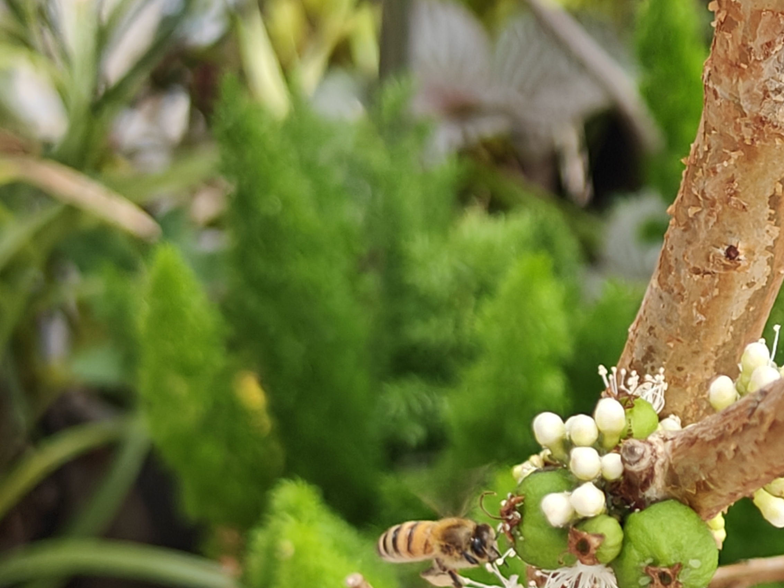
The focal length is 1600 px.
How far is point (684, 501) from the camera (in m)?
0.166
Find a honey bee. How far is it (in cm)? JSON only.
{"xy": [440, 547], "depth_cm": 18.5}
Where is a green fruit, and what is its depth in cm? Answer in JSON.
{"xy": [666, 554], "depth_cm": 16.0}
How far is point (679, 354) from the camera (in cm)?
17.4
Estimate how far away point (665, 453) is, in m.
0.165
